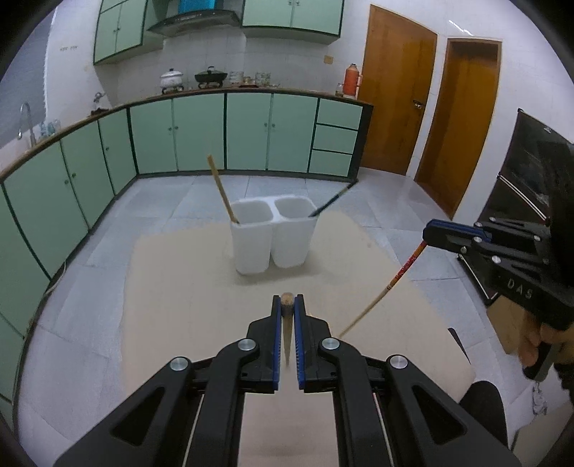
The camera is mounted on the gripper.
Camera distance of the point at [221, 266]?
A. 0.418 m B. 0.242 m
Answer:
A
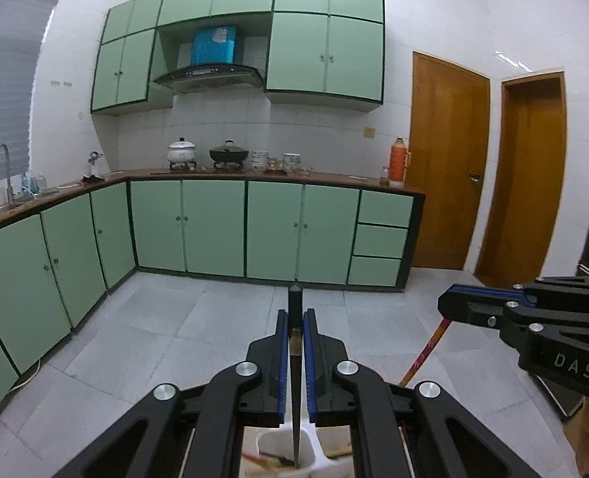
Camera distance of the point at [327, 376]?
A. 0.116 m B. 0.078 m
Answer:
B
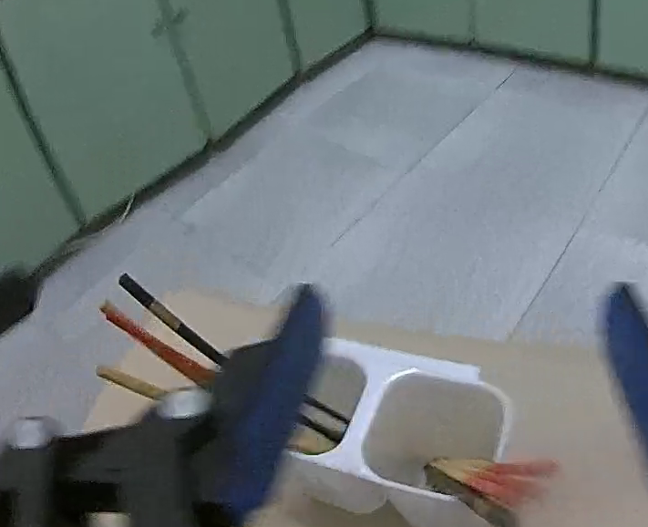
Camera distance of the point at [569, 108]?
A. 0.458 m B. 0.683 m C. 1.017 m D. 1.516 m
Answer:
D
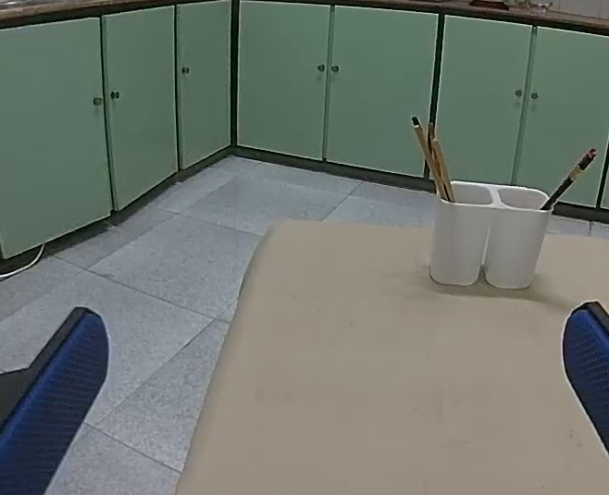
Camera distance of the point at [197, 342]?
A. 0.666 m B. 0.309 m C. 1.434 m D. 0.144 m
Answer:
C
